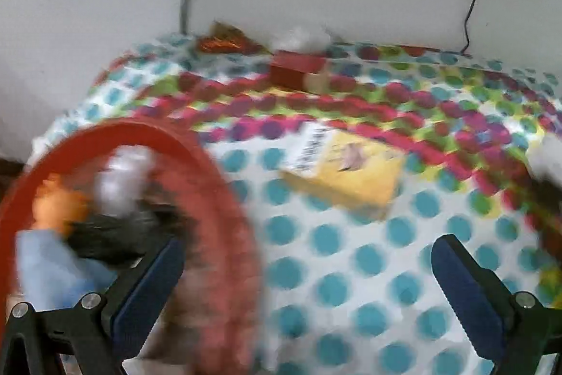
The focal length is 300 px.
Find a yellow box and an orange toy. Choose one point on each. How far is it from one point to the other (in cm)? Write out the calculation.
Yellow box: at (350, 170), depth ≈ 21.3 cm
Orange toy: at (56, 207), depth ≈ 19.0 cm
Difference across the image ≈ 25.8 cm
Depth difference = 21.3 - 19.0 = 2.3 cm
Distance = √(difference across the image² + depth difference²) = √(25.8² + 2.3²) = 25.9 cm
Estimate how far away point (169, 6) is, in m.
0.34
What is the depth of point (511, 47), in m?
0.32
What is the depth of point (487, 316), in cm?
6.2
